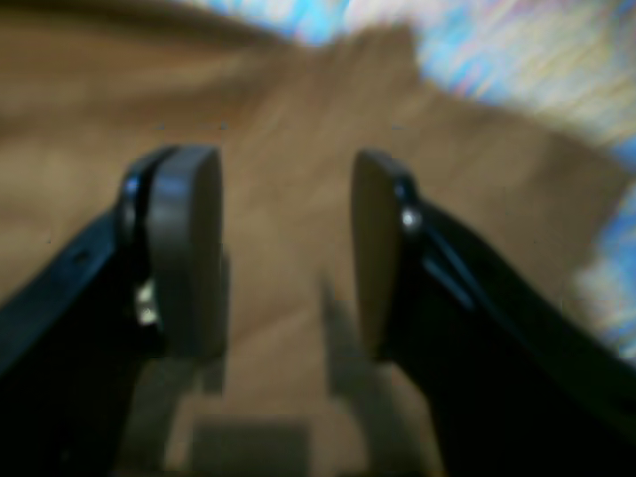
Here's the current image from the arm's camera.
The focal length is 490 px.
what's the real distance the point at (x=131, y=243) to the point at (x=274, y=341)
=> ~121 millimetres
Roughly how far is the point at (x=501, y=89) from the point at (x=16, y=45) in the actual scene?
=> ~246 millimetres
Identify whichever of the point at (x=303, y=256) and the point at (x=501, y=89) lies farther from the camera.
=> the point at (x=501, y=89)
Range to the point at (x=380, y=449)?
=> ~194 millimetres
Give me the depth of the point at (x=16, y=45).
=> ~197 millimetres
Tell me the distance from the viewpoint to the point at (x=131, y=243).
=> ~83 millimetres
